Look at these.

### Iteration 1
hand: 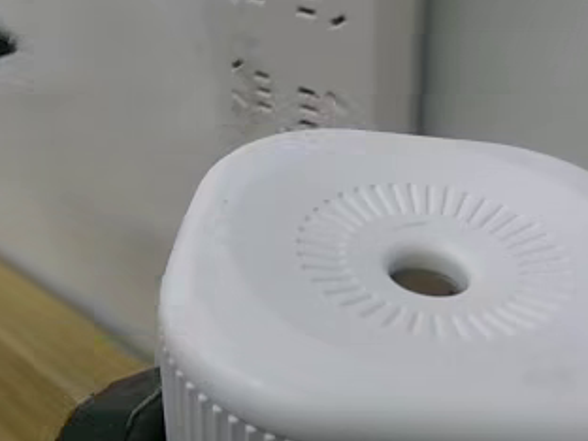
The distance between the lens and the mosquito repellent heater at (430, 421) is 5.9 cm.
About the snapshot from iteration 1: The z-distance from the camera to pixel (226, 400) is 6.2 cm.

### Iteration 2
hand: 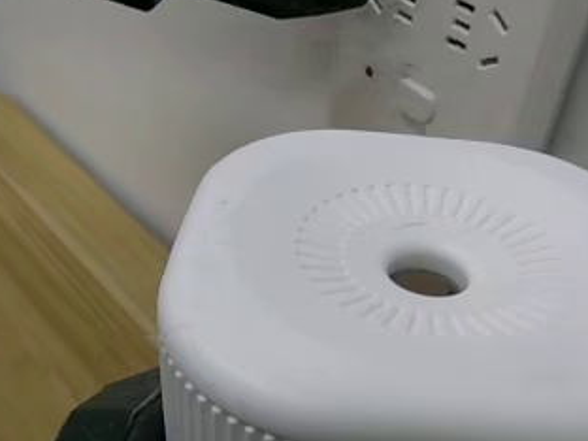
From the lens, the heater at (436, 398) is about 6.1 cm away.

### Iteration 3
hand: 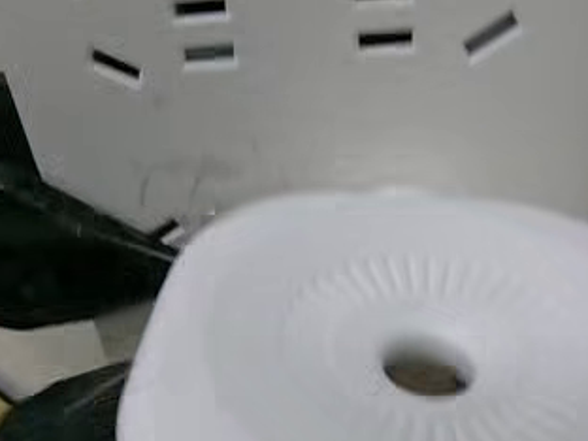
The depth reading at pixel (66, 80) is 11.1 cm.
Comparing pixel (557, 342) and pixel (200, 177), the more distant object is pixel (200, 177).
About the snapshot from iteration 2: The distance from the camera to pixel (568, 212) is 9.0 cm.
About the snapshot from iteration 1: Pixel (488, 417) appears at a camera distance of 5.9 cm.
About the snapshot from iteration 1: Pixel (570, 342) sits 6.8 cm from the camera.
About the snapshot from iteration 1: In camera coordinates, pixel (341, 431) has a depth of 5.9 cm.
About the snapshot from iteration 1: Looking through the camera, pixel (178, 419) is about 7.0 cm away.
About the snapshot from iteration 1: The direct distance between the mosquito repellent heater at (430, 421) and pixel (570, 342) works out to 1.8 cm.
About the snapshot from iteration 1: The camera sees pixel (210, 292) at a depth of 6.9 cm.
